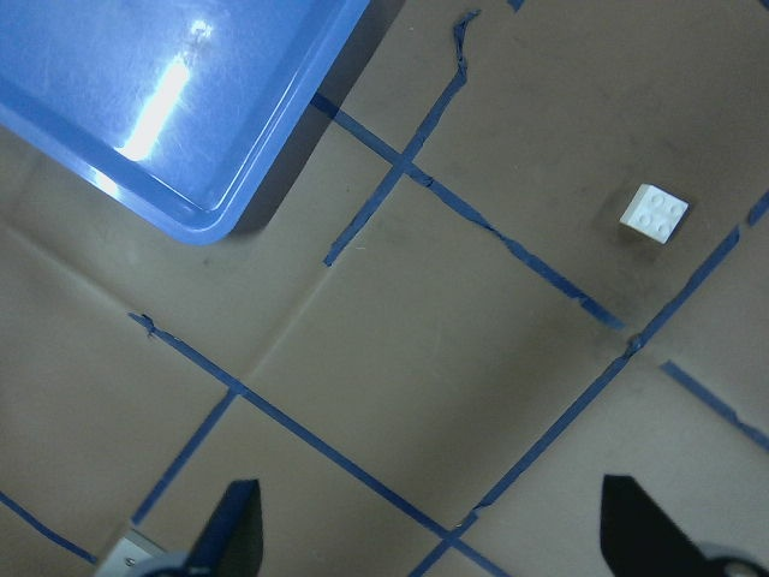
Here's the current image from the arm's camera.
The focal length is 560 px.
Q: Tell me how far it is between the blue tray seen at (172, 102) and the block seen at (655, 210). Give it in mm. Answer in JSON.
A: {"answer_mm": 374}
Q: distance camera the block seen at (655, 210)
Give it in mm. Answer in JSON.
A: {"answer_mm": 405}
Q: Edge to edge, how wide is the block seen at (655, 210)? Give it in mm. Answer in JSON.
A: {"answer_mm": 35}
